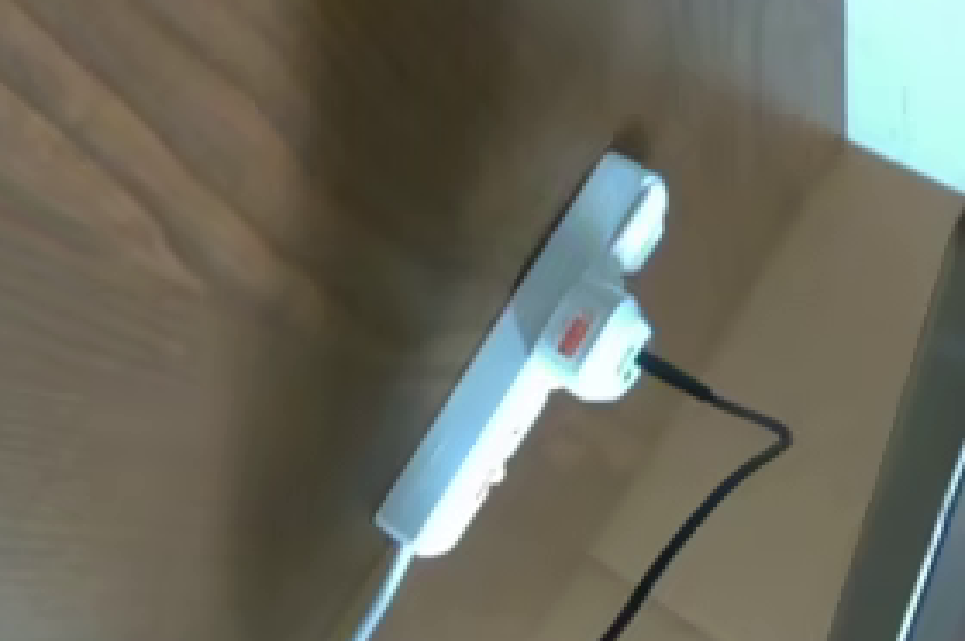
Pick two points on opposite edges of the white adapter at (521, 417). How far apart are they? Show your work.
Physical size ≈ 20.6 cm
Endpoints: (435, 553), (665, 193)
Size in the image = √((665 − 435)² + (553 − 193)²) = 427 px
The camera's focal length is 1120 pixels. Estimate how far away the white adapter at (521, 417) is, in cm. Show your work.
Depth = focal length × physical size ÷ size in the image = 1120 × 20.6 ÷ 427 = 54.0 cm
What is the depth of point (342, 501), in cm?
48.2
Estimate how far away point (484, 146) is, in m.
0.42
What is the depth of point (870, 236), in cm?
91.3
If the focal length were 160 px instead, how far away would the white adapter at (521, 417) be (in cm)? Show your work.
Depth = focal length × physical size ÷ size in the image = 160 × 20.6 ÷ 427 = 7.7 cm
